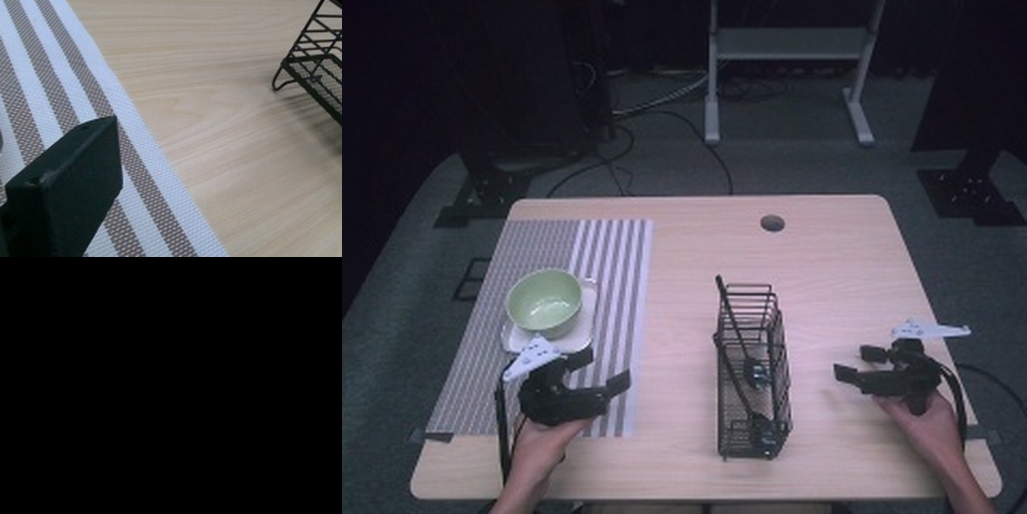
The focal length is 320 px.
1. Who's closer to the camera, point column 242, row 6 or point column 40, row 0?
Point column 40, row 0
2. Am I right that point column 207, row 235 is closer to the camera than point column 328, row 126, or not? True or false?
True
3. ok so point column 248, row 53 and point column 211, row 9, which one is further away from the camera in this shot
Point column 211, row 9
4. What's the distance to point column 100, row 116 from the camera position?
Approximately 21.2 centimeters
